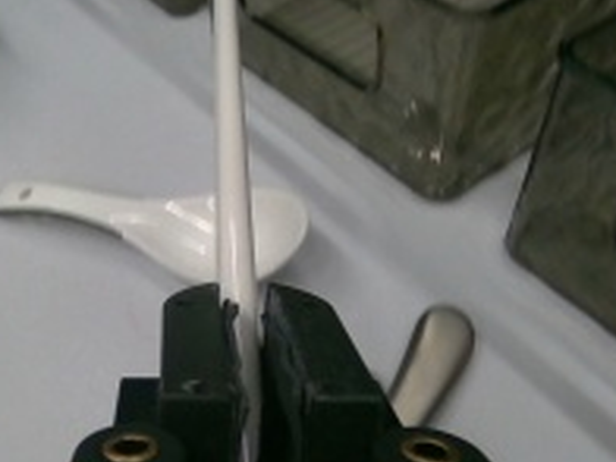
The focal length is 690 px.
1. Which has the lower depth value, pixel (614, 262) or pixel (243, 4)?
Pixel (614, 262) sits closer.
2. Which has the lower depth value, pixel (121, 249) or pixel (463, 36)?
Pixel (463, 36) sits closer.
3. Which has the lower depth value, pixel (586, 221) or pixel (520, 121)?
Pixel (586, 221) sits closer.
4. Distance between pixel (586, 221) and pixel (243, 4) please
roughly 16.6 centimeters
